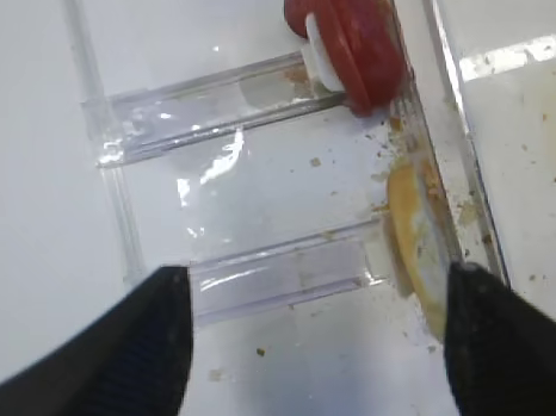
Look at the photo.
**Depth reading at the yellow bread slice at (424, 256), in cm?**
23.5 centimeters

